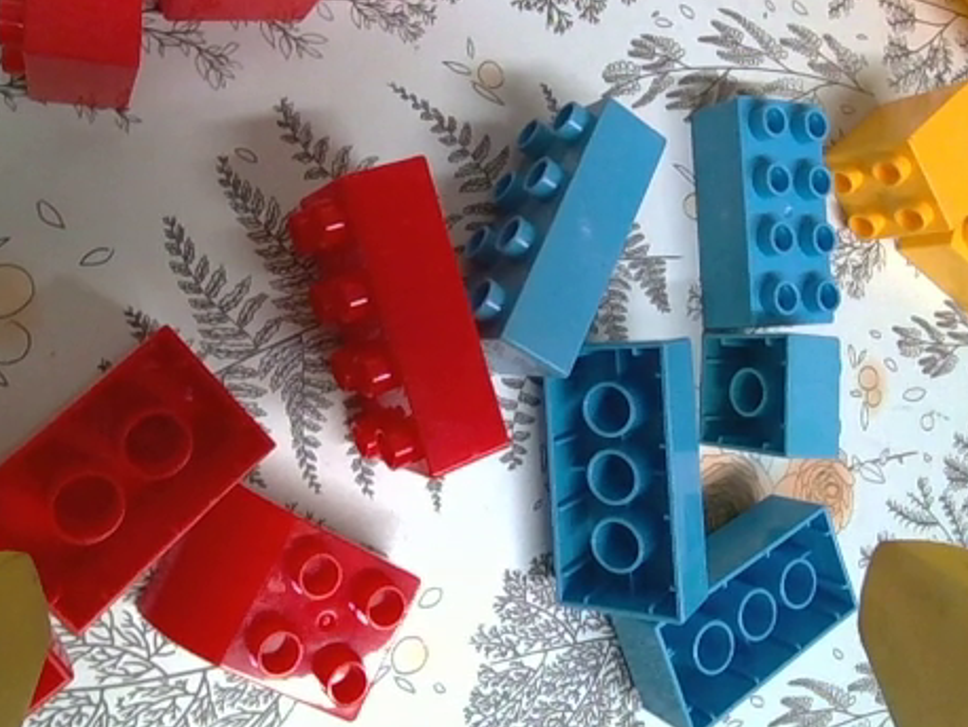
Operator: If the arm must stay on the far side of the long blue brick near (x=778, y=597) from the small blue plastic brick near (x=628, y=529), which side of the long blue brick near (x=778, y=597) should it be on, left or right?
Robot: Right
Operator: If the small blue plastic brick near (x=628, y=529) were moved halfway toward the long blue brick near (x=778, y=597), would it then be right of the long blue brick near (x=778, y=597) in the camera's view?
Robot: No
